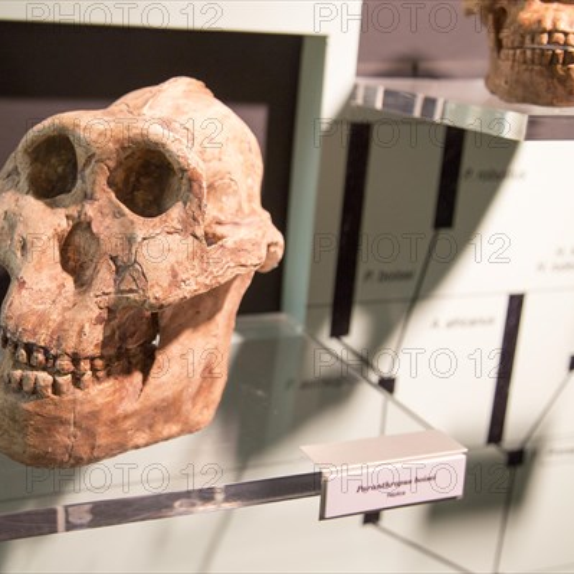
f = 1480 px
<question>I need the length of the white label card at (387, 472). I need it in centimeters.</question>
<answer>Best guess, 7.5 centimeters.</answer>
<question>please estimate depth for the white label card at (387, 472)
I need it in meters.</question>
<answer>Looks like 0.769 meters.</answer>
